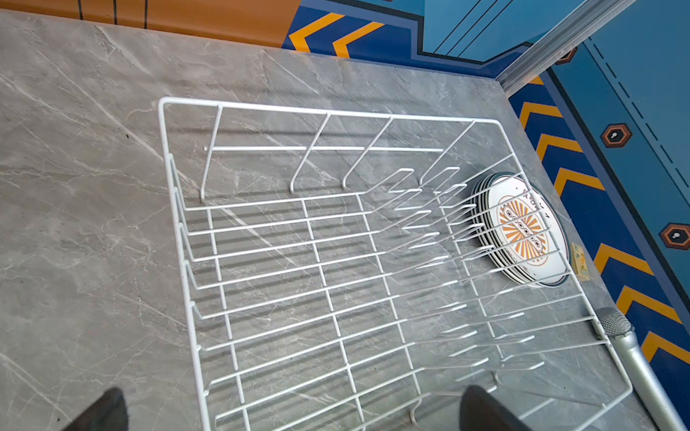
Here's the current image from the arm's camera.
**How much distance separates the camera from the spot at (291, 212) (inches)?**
It's roughly 16 inches from the lens.

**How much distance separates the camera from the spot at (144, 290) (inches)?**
It's roughly 11 inches from the lens.

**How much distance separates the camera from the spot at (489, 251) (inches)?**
It's roughly 21 inches from the lens.

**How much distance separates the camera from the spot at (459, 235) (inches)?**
It's roughly 22 inches from the lens.

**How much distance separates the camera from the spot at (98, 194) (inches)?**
It's roughly 12 inches from the lens.

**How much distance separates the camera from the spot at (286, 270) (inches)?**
It's roughly 15 inches from the lens.

